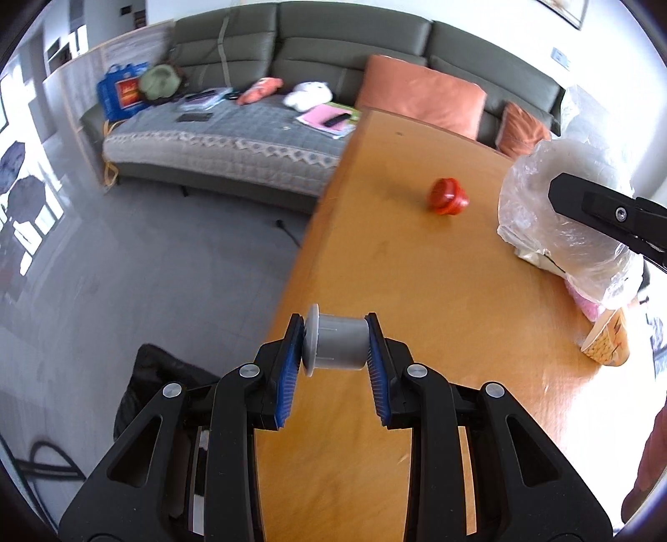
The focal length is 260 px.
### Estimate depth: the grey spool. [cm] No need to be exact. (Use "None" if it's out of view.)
10 centimetres

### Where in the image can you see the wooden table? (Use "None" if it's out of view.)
(417, 292)

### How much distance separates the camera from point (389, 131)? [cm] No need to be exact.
39 centimetres

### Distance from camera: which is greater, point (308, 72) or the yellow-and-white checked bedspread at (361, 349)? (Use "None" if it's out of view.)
None

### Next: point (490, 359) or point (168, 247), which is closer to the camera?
point (490, 359)

